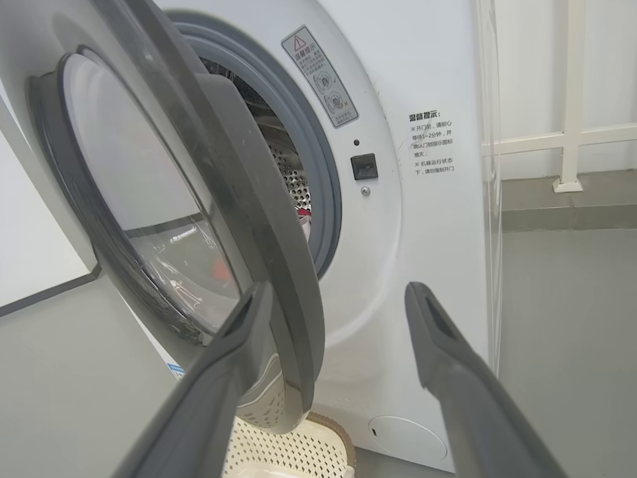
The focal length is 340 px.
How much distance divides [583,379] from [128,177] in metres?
0.708

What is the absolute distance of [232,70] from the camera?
291mm

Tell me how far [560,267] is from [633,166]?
393 mm

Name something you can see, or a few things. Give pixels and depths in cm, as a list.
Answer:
- washing machine (438, 264): 27.6 cm

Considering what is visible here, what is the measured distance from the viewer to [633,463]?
379 millimetres

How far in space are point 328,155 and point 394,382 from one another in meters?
0.258

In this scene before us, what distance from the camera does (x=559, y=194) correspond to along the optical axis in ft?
2.684

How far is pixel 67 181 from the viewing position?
0.402 meters

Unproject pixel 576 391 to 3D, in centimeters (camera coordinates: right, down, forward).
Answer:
(38.5, 22.8, 47.5)

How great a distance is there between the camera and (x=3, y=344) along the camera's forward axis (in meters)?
1.144

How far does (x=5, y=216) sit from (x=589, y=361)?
1.859 meters

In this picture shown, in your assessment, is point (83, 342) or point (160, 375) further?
point (83, 342)

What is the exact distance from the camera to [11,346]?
1.116 metres

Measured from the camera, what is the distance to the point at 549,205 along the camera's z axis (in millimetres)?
798

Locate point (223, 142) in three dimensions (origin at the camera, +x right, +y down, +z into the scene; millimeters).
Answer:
(-39, -40, 137)

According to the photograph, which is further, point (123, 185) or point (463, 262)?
point (123, 185)

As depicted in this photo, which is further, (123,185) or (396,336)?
(123,185)

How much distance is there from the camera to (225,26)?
27.3 cm
